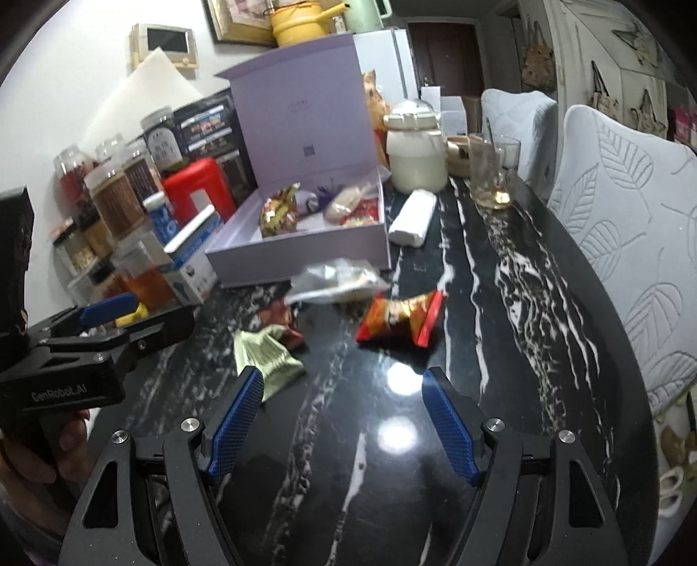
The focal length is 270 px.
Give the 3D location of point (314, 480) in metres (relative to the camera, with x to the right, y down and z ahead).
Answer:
(-0.019, 0.124, 0.151)

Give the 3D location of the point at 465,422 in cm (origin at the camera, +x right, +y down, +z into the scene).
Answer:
(4.0, 4.2, 7.6)

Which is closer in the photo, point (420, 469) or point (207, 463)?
point (207, 463)

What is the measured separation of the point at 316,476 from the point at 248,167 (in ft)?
1.656

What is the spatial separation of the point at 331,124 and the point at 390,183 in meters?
0.148

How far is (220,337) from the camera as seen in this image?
26.9 cm

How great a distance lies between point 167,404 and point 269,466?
0.443ft

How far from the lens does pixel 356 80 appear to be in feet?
1.052

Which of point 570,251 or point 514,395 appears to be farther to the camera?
point 570,251

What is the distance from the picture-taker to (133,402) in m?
0.218

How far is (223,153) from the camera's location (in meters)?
0.407

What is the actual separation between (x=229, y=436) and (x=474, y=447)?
0.079 meters

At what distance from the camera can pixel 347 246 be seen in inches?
11.06

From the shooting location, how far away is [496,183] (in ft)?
1.071

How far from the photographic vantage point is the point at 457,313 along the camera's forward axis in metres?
0.231

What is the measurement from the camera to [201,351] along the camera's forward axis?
0.259m
